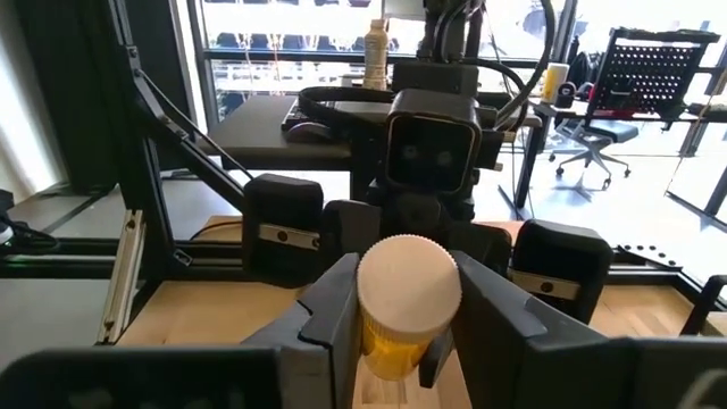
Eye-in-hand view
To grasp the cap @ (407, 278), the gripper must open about 2.4cm.
